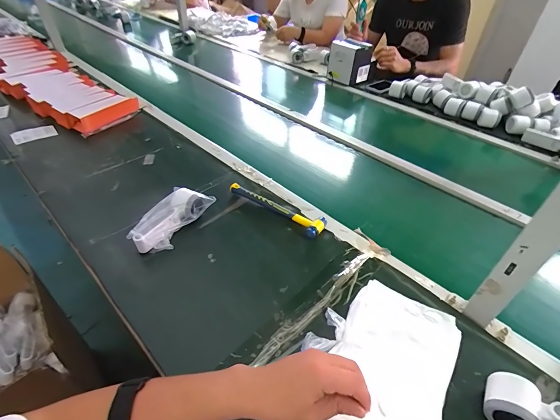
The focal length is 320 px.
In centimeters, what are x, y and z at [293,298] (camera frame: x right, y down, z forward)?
(2.4, 15.6, 55.8)

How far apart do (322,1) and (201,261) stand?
1.652m

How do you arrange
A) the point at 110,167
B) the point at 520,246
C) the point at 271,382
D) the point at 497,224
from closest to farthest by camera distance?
the point at 271,382, the point at 520,246, the point at 497,224, the point at 110,167

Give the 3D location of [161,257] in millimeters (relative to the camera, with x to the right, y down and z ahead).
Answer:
(-234, 93, 624)

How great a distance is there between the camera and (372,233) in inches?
27.20

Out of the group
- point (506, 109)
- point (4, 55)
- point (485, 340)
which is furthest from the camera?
point (4, 55)

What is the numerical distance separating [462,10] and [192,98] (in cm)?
116.9

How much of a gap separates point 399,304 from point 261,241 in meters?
0.289

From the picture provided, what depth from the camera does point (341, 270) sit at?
0.606 metres

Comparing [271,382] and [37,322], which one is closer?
[271,382]

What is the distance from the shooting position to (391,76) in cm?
136.5

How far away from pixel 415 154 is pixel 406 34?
702 millimetres

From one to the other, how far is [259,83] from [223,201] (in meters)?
1.977

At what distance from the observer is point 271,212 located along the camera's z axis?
0.712 meters

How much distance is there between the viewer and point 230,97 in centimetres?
124.5

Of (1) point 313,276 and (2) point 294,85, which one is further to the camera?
(2) point 294,85

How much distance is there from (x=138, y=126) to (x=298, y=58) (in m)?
0.853

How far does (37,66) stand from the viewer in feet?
4.450

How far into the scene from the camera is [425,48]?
1456 mm

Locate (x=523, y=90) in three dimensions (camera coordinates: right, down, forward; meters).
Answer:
(0.771, -0.377, 1.002)

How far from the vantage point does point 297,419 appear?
1.011 feet

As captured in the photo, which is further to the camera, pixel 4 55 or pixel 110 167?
pixel 4 55

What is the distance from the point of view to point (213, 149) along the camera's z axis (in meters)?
0.895
